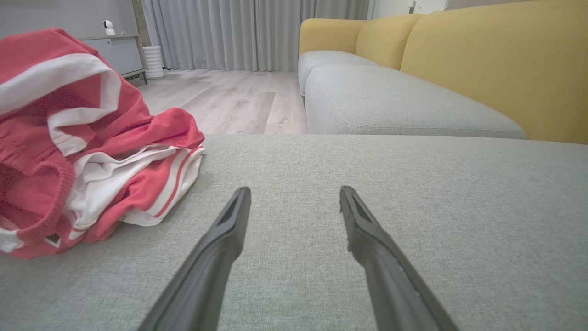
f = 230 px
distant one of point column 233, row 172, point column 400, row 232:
point column 233, row 172
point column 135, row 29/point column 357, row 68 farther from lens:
point column 135, row 29
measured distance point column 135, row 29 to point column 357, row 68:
2.833 meters
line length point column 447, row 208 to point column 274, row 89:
2.363 meters
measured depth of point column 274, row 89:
2.362 meters
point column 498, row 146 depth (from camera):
0.369 meters
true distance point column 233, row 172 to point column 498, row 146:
0.434 meters
